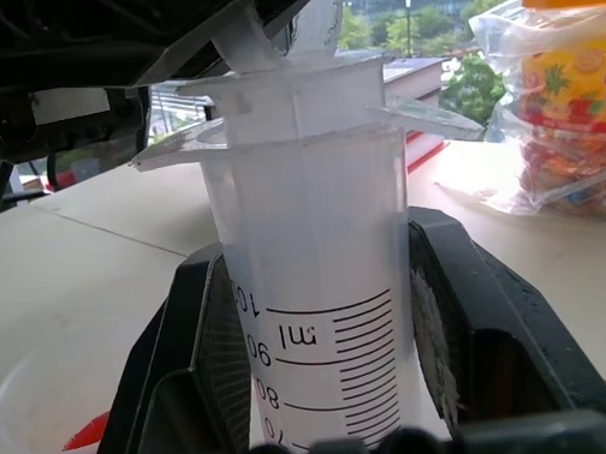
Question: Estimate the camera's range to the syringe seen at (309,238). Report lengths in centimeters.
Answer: approximately 7.7 cm

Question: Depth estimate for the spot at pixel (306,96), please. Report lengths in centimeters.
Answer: approximately 7.2 cm

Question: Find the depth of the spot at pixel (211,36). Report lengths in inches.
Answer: approximately 2.5 in

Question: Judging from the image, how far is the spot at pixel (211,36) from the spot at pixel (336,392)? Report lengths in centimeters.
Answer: approximately 6.2 cm

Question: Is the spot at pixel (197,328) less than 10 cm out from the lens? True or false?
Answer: true

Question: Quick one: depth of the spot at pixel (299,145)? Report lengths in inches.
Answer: approximately 2.9 in

